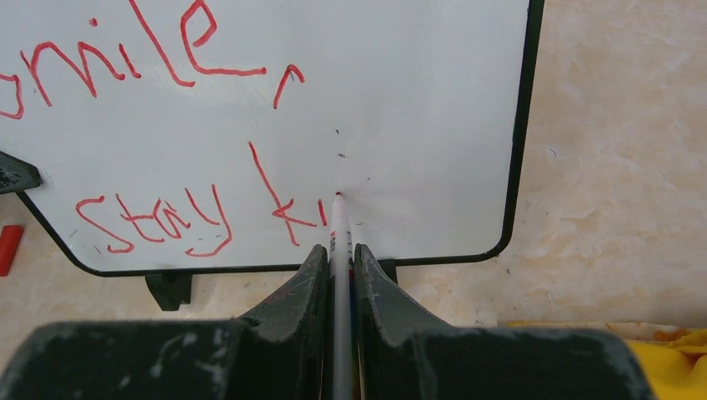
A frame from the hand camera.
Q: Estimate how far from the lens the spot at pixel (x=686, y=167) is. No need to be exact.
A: 257 millimetres.
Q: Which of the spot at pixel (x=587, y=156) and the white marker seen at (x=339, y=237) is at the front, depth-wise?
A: The white marker seen at (x=339, y=237).
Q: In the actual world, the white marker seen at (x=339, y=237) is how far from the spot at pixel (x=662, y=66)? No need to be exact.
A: 309 millimetres.
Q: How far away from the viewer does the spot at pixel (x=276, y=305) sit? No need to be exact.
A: 86 millimetres.
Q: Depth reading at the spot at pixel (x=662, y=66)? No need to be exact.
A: 284 millimetres.
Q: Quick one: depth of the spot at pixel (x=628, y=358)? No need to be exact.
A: 33 millimetres.
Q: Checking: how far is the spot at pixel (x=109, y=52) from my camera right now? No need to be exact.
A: 168 millimetres.
